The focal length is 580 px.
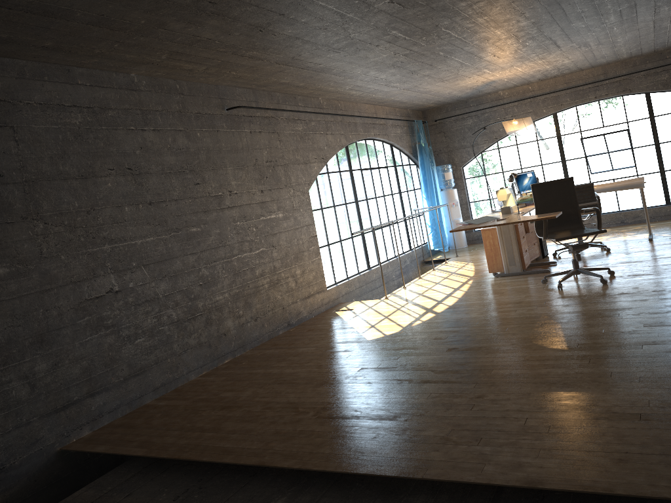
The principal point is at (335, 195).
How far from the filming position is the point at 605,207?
19737 millimetres

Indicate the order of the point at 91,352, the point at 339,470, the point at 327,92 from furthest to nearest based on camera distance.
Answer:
the point at 327,92
the point at 91,352
the point at 339,470

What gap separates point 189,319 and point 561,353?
285cm

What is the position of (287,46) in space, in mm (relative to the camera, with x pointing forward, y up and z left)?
(4683, 1208, 390)

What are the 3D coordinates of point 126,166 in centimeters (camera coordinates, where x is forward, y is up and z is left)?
(445, 22, 161)

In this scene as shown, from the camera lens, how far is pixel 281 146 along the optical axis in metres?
6.35

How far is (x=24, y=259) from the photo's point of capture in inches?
143

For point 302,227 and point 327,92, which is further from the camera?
point 327,92

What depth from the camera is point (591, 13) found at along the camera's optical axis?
548cm

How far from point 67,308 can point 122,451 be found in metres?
1.02

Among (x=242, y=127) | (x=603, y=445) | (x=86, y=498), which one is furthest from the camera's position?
(x=242, y=127)

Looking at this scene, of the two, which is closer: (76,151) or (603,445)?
(603,445)

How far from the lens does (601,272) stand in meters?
5.89

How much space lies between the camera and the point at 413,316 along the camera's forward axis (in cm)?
546

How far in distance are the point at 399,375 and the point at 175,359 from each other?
6.04 ft

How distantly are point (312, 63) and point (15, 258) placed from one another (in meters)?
3.03

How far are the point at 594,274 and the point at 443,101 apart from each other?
490cm

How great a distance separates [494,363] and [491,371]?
145mm

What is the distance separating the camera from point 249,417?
356 centimetres

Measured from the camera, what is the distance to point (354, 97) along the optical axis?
7695mm

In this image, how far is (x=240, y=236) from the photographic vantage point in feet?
18.0

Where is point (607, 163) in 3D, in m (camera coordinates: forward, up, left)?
(20.69, 1.14, -9.72)

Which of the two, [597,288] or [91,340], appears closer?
[91,340]
